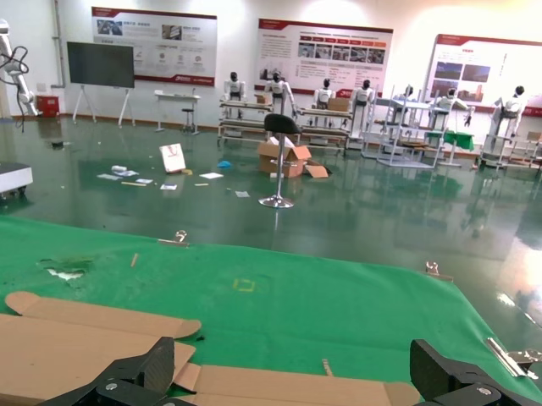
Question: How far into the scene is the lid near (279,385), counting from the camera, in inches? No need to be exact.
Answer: Around 16 in.

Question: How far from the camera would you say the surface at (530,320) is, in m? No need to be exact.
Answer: The surface at (530,320) sits about 1.69 m away.

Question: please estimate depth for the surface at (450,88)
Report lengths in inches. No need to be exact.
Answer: Its depth is about 176 in.

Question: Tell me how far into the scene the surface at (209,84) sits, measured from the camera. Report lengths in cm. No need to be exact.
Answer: It's roughly 498 cm from the lens.

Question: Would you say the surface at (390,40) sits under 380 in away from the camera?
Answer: yes

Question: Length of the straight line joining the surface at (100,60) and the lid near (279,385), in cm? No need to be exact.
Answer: I get 573 cm.

